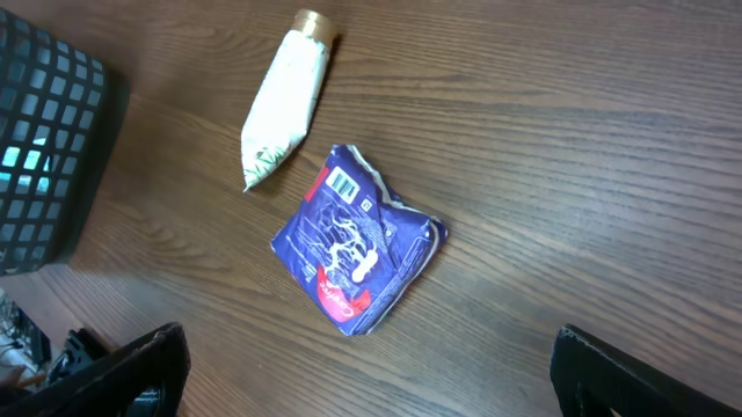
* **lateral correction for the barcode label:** Left
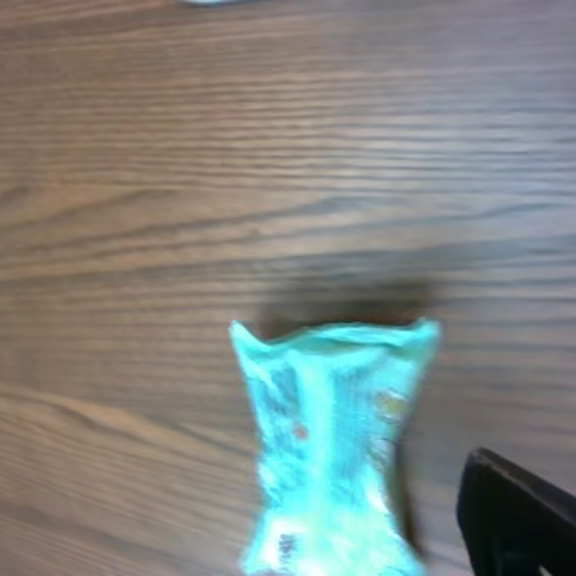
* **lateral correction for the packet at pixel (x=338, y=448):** Right
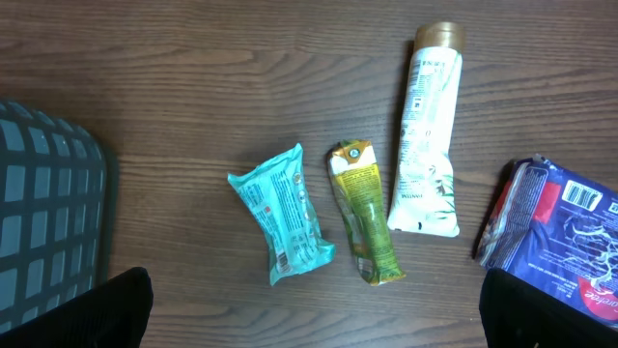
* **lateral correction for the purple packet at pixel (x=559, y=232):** Right
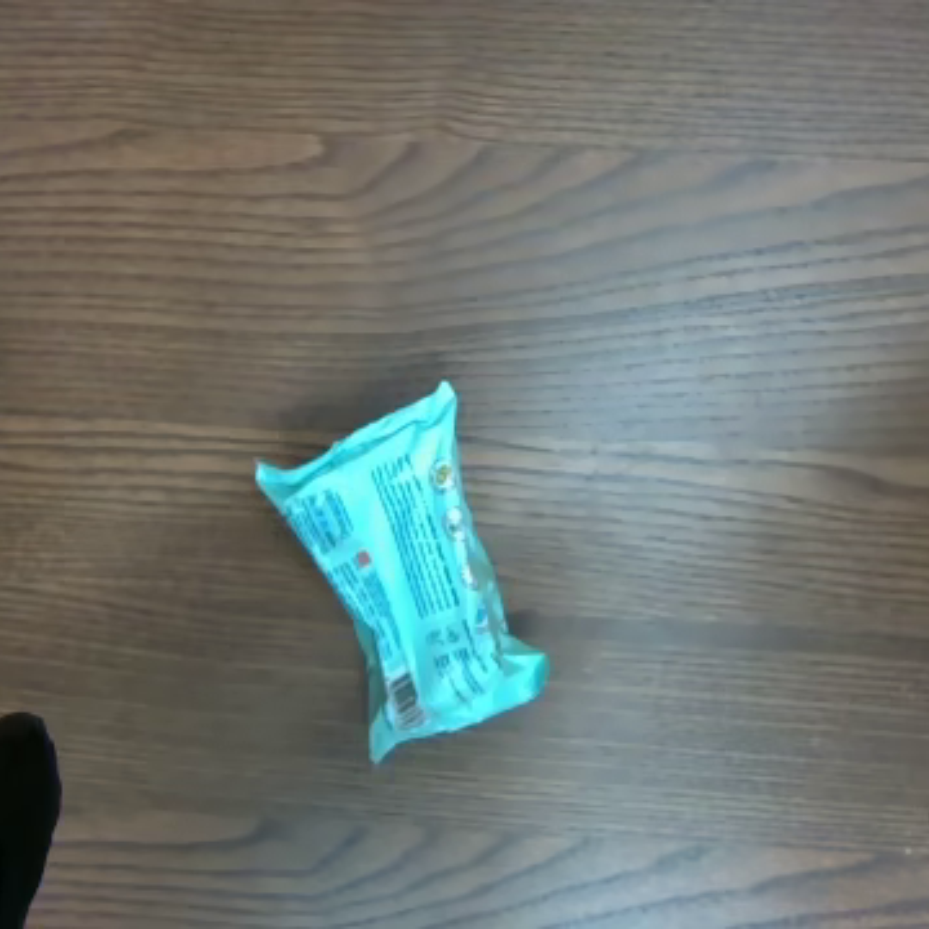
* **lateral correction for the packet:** Left
